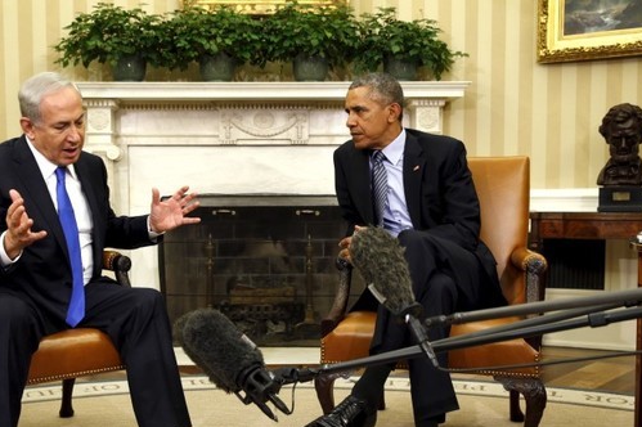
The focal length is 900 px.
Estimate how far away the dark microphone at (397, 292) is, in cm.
96.4
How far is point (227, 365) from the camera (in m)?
0.943
